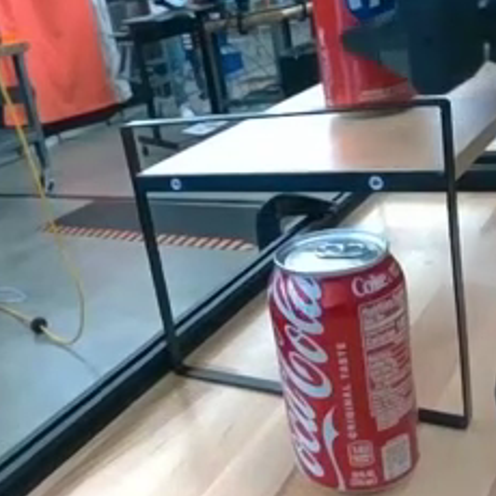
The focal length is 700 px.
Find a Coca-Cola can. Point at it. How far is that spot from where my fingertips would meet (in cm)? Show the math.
Where the fingertips would meet: at (241, 371), depth ≈ 11.0 cm
Coca-Cola can: at (348, 361), depth ≈ 31.6 cm
Forward = object depth - fingertip depth = 31.6 - 11.0 = 20.6 cm
Right of the fingertips ≈ 6.7 cm
Down from the fingertips ≈ 3.2 cm
Distance = sqrt(forward^2 + right^2 + down^2) = sqrt(20.6^2 + 6.7^2 + 3.2^2) = 21.9 cm
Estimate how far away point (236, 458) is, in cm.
39.8
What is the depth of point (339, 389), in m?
0.32
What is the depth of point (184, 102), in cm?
516.7
